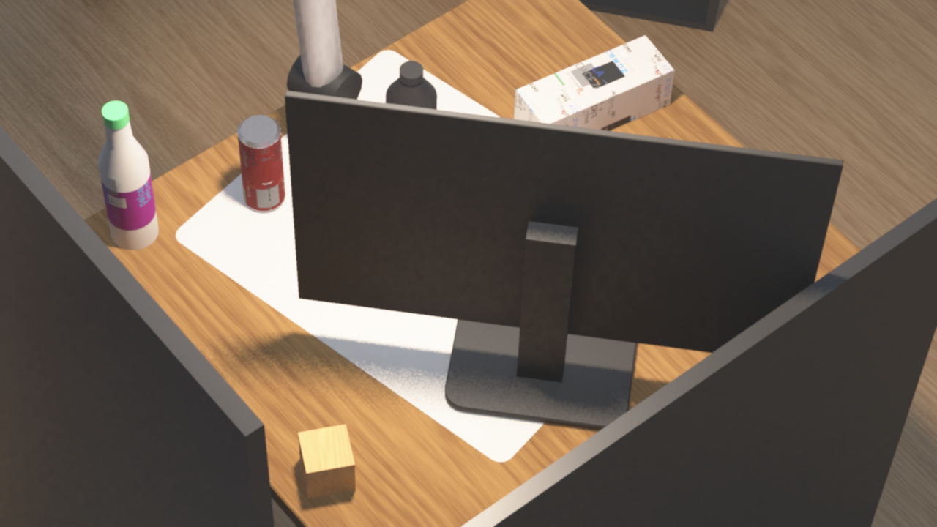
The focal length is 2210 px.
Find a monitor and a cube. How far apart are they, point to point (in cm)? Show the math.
Monitor: at (547, 243), depth ≈ 242.4 cm
Cube: at (326, 461), depth ≈ 250.9 cm
Gap in the image plane ≈ 35.0 cm
Depth gap = 250.9 - 242.4 = 8.5 cm
Straight-line distance = sqrt(gap in the image plane^2 + depth gap^2) = sqrt(35.0^2 + 8.5^2) = 36.0 cm
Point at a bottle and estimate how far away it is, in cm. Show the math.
Location: (127, 182)
Edge pixels: (101, 179), (149, 171)
Size in pixels = sqrt((149 - 101)^2 + (179 - 171)^2) = 49 px
Real size ≈ 5.8 cm
Depth = focal length * real size / size in pixels = 2210 * 5.8 / 49 = 261.6 cm
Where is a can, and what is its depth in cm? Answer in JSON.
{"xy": [261, 162], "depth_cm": 271.2}
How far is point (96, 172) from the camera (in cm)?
389.4
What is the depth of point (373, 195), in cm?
244.4
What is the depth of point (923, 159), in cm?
395.1
